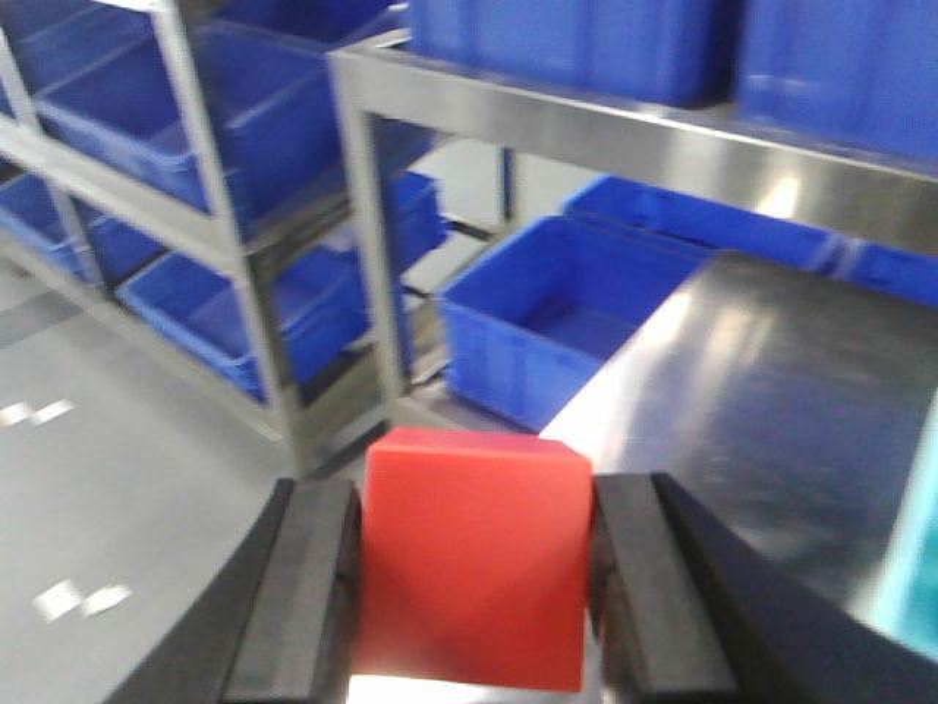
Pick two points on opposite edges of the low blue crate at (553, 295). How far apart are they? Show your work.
Physical size: about 36.0 cm
Edge pixels: (459, 394), (613, 233)
Size in the image = sqrt((613 - 459)^2 + (394 - 233)^2) = 223 px
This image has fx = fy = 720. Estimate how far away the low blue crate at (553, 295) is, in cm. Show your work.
Distance = focal length * physical size / size in the image = 720 * 36.0 / 223 = 116.2 cm
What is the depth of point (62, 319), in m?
1.934
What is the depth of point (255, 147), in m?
1.127
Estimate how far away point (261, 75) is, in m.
1.381
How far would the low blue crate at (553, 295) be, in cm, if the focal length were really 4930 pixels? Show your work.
Distance = focal length * physical size / size in the image = 4930 * 36.0 / 223 = 795.9 cm
